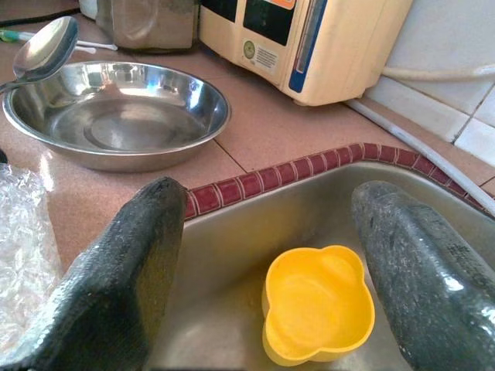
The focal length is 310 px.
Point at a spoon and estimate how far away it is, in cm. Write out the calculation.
Position in the image: (49, 49)
Opposite edges: (25, 44), (53, 73)
Apparent span = √((53 − 25)² + (73 − 44)²) = 40 px
Physical span ≈ 3.1 cm
Depth = focal length × physical span ÷ apparent span = 310 × 3.1 ÷ 40 = 24.0 cm
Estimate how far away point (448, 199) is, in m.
0.303
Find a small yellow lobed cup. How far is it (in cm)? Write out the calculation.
Position in the image: (319, 308)
Opposite edges: (263, 310), (371, 297)
Apparent span = √((371 − 263)² + (310 − 297)²) = 109 px
Physical span ≈ 10.6 cm
Depth = focal length × physical span ÷ apparent span = 310 × 10.6 ÷ 109 = 30.1 cm
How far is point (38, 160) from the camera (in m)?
0.222
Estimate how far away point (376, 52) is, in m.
0.341
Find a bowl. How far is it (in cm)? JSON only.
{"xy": [114, 116], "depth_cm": 27.9}
